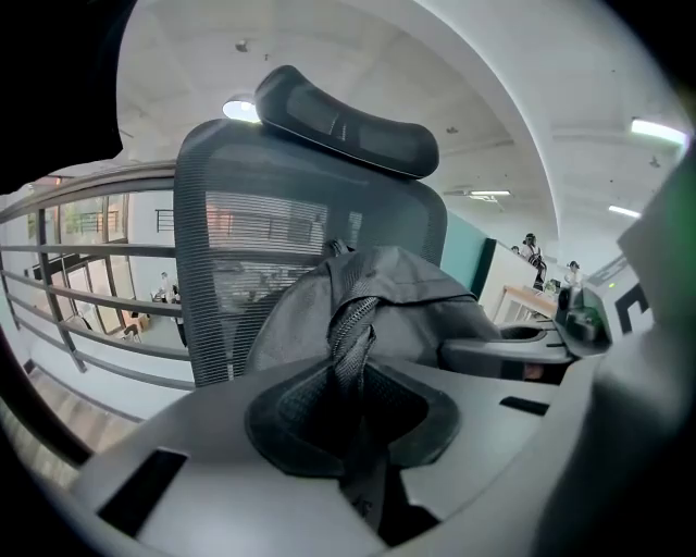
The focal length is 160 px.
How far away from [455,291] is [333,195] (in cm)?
22.4

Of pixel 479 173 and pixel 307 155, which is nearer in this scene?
pixel 307 155

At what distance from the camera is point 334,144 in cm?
23.6

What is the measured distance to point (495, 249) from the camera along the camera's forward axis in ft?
2.05

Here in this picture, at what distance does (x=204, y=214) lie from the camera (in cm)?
16.8

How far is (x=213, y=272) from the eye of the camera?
0.18m

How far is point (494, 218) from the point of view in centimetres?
416.0

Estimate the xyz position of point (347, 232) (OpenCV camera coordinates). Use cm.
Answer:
(0.1, -7.3, 27.5)

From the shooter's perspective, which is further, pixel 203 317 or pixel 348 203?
pixel 348 203

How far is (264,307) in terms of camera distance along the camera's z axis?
22.0 centimetres

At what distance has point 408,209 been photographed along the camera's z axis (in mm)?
321

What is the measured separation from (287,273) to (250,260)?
56 mm

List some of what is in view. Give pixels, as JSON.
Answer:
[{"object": "bag", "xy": [393, 289]}]

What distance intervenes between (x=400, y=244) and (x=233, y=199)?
30.2cm

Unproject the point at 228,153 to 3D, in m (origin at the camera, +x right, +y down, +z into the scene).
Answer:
(-0.164, -0.169, 0.167)

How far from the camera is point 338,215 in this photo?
0.26 m

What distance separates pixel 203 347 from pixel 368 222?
0.33 metres

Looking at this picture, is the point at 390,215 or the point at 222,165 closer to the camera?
the point at 222,165
